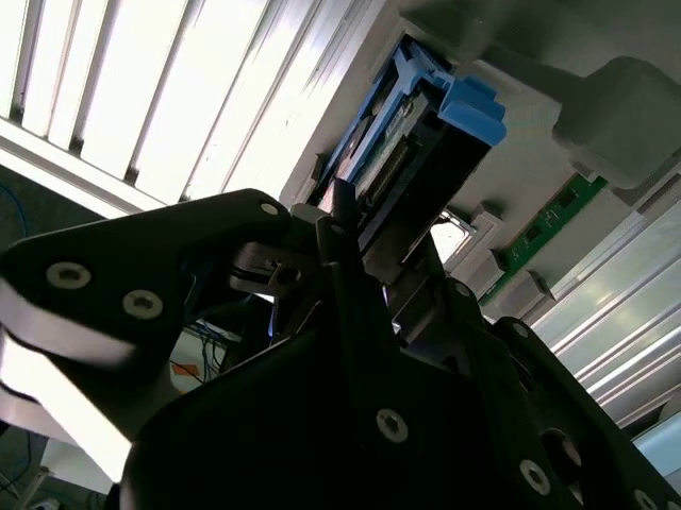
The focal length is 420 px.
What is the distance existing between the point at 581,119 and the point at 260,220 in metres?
0.096

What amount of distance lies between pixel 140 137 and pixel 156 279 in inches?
9.44

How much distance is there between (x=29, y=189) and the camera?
1228mm

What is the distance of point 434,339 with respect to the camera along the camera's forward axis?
11.0 cm

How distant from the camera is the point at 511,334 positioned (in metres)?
0.116

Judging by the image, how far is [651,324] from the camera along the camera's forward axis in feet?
1.081

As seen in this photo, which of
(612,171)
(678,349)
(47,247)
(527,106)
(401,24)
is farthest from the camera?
(678,349)

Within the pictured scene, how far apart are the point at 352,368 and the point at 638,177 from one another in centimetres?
10.8

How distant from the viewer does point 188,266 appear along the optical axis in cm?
8.9

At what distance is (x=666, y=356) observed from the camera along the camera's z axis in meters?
0.346

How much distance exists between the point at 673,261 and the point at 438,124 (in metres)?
0.280

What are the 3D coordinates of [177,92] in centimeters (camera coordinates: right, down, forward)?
(-10.0, -9.9, 26.0)

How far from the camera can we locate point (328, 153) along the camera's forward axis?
266mm

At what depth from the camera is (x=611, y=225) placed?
0.916ft

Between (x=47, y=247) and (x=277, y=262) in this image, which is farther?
(x=277, y=262)

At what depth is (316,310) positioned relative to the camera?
9.4 cm

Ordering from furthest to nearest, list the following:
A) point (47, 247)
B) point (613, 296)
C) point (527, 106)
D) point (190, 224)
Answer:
point (613, 296)
point (527, 106)
point (190, 224)
point (47, 247)

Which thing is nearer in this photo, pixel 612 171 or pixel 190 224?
pixel 190 224

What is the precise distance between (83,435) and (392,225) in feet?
0.304

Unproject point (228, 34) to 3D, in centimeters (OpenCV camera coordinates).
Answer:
(-6.4, -12.6, 24.0)

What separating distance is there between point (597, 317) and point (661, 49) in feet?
0.634

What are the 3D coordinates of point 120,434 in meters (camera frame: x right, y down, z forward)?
(-0.032, 0.026, 0.060)

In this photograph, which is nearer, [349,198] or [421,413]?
[421,413]
